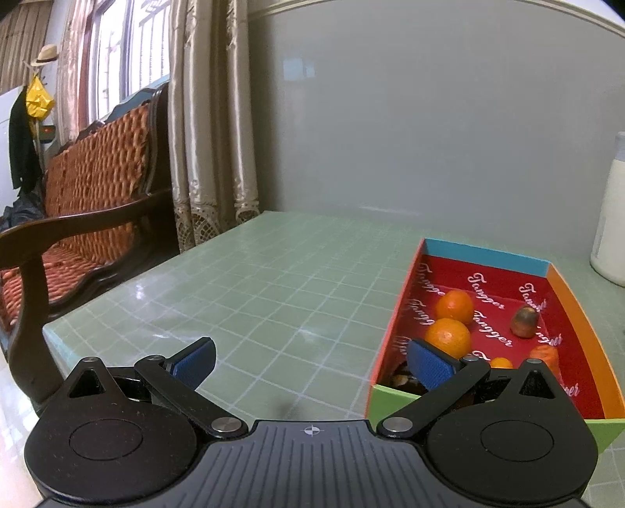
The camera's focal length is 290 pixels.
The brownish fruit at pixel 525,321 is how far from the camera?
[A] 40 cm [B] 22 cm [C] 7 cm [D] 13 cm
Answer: B
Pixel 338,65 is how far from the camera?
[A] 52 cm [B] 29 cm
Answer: A
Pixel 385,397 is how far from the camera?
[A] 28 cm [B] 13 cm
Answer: B
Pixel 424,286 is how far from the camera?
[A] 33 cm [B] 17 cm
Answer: A
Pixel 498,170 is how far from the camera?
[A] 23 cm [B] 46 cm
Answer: B
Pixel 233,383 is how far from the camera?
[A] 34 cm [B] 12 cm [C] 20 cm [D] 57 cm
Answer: C
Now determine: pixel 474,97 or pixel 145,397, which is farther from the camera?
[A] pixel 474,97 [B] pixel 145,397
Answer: A
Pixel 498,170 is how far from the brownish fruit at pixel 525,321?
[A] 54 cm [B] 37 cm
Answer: B
